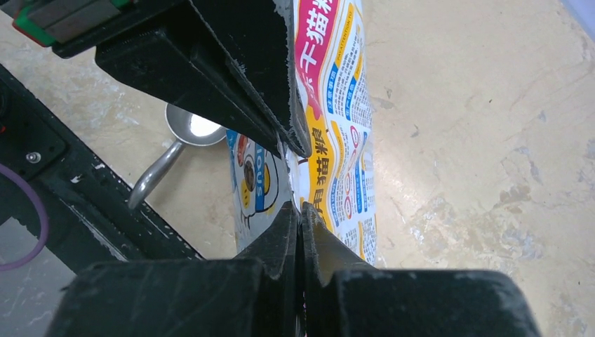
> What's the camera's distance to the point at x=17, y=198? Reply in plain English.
It's about 35.2 cm away.
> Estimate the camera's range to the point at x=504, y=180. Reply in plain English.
Estimated at 47.9 cm.
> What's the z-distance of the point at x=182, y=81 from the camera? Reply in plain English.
The depth is 8.8 cm.
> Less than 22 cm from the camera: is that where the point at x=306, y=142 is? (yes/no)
yes
